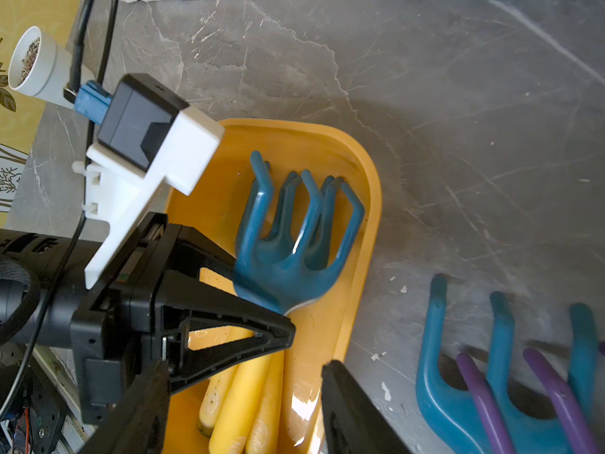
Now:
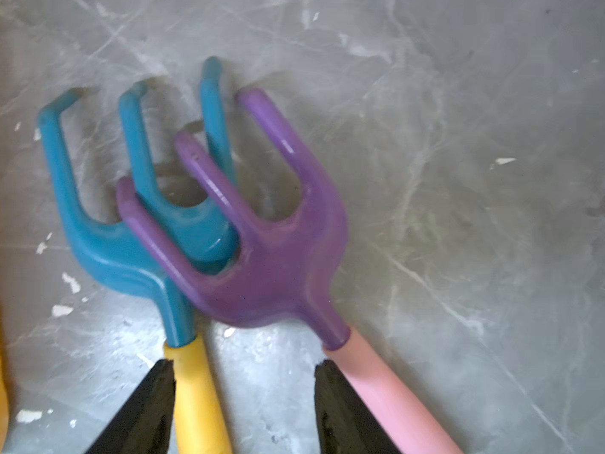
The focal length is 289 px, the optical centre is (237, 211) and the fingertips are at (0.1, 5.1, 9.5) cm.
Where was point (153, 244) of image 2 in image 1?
[494, 430]
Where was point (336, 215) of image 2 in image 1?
out of view
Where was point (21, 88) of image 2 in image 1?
[405, 258]
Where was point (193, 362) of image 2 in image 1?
out of view
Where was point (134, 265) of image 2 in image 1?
[465, 429]
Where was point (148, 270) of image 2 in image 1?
[476, 441]
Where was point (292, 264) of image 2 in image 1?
out of view
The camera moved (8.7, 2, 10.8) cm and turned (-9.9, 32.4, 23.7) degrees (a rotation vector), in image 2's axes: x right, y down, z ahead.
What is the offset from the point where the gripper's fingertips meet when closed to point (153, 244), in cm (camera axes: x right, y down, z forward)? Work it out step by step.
In image 1: (494, 430)
Lens distortion: small
With the camera's turn undone = (494, 430) rotated by (9.9, -32.4, -23.7) degrees = (312, 262)
Parallax in x = 312 − 153 = 159 px
Pixels from centre = 312 − 237 = 75 px
Depth = (focal length × move right − pixels from centre × move ahead) ÷ parallax = (289 × 8.7 − 75 × 10.8) ÷ 159 = (2514.3 − 810) ÷ 159 = 1704.3 ÷ 159 = 10.7 cm
Right of the camera = (x − centre x) × depth ÷ focal length = (153 − 237) × 10.7 ÷ 289 = -3.1 cm
Down from the camera = (y − centre y) × depth ÷ focal length = (244 − 211) × 10.7 ÷ 289 = 1.2 cm
From the fingertips = (right, down, depth) − fingertips = (-3.1, 1.2, 10.7) − (0.1, 5.1, 9.5) = (-3.2, -3.9, 1.2) cm
Would closing now pinch that exact spot? no
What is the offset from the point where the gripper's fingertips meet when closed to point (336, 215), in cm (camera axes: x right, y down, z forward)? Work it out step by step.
In image 1: out of view, so can't triangulate
Estimated depth ≈ 11.6 cm
Right of the camera = (x − centre x) × depth ÷ focal length = (336 − 237) × 11.6 ÷ 289 = 4.0 cm
Down from the camera = (y − centre y) × depth ÷ focal length = (215 − 211) × 11.6 ÷ 289 = 0.2 cm
From the fingertips = (right, down, depth) − fingertips = (4.0, 0.2, 11.6) − (0.1, 5.1, 9.5) = (3.9, -4.9, 2.1) cm
Would closing now pinch that exact spot? no
